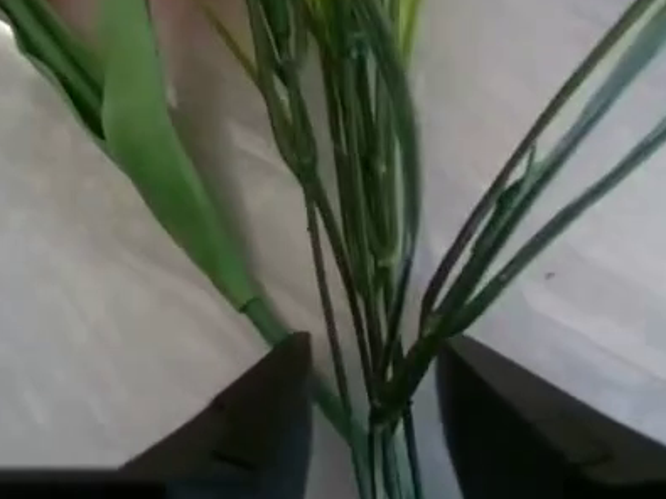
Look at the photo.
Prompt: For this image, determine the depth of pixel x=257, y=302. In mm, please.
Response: 117 mm from the camera.

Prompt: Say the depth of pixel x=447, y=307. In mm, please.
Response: The camera is 110 mm from pixel x=447, y=307.

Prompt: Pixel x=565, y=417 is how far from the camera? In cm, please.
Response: Its depth is about 6.9 cm.

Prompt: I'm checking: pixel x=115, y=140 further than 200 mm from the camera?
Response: No.

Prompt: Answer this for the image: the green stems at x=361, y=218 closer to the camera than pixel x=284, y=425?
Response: No.

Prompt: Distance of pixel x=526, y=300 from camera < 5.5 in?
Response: Yes.

